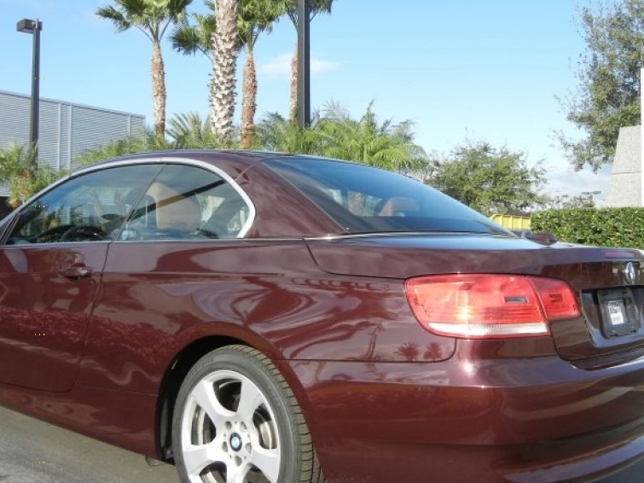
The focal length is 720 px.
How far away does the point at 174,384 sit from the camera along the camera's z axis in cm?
298

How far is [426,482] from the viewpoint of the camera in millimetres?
2368

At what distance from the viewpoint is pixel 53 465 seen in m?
3.51

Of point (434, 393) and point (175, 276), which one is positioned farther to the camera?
point (175, 276)

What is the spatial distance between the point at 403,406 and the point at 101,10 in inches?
1054

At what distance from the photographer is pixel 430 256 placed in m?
2.46

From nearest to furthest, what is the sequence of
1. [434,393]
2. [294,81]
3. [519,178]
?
1. [434,393]
2. [294,81]
3. [519,178]

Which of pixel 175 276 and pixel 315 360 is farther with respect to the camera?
pixel 175 276

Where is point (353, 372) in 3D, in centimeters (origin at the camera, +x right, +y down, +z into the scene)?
(10, 44, 240)

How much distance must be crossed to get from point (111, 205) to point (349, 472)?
1881 mm

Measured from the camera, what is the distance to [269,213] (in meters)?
2.94

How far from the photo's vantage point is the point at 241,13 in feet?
86.9

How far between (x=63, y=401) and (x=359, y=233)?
5.43 feet

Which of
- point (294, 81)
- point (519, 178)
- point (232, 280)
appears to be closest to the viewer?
point (232, 280)

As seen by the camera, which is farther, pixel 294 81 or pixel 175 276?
pixel 294 81

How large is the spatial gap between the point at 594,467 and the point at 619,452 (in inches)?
7.8

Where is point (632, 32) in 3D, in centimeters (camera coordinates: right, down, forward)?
(1136, -764, 2654)

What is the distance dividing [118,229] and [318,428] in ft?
5.06

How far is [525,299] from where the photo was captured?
240 cm

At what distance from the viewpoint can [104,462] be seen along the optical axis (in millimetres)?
3576

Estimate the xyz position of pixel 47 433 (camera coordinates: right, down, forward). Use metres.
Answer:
(-1.55, 1.09, 4.01)

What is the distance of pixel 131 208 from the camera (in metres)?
3.46

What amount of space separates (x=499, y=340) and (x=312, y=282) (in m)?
0.67
